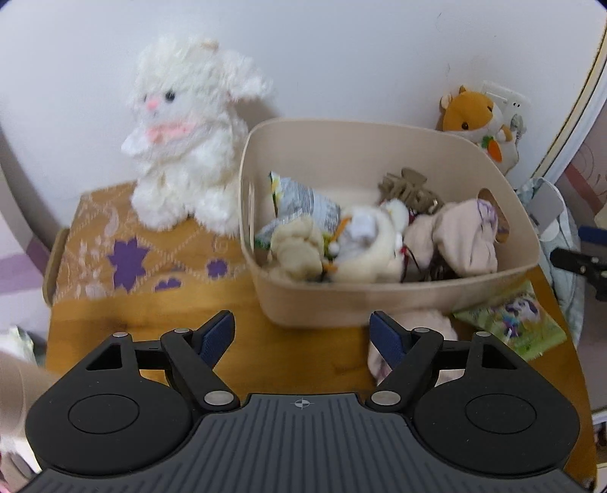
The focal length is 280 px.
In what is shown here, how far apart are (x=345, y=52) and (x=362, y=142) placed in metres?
0.129

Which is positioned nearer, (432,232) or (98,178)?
(432,232)

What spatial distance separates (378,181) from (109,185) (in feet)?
1.345

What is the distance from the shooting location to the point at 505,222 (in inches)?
11.45

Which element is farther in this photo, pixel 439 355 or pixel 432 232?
pixel 432 232

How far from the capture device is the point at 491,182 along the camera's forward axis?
0.309 m

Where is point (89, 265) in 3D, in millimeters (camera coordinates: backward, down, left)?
(-266, 11, 266)

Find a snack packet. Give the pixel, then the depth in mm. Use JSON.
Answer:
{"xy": [304, 203], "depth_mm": 285}

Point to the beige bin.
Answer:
[398, 300]

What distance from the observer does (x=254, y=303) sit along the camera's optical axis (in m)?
0.304

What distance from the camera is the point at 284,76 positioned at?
290 millimetres

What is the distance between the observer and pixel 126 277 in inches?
10.79

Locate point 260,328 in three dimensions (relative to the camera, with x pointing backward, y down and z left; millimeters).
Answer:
(-290, 76, 51)

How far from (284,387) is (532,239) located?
31.3 centimetres

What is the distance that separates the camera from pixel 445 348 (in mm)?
86

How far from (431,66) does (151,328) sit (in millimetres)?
498

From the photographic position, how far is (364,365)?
29.7cm

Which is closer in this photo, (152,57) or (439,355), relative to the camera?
(439,355)

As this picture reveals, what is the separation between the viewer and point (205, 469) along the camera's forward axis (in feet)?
0.127

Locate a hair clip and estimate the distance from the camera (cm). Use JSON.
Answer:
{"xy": [408, 188], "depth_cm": 34.5}
